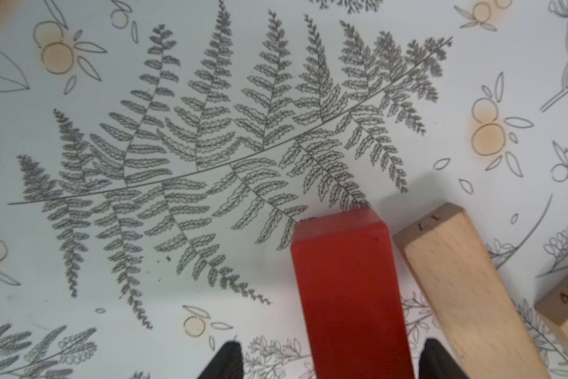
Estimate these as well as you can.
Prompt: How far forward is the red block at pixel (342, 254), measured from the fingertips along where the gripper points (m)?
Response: 0.012

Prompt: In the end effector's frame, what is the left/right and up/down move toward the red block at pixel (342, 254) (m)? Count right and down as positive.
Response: 0.005, -0.024

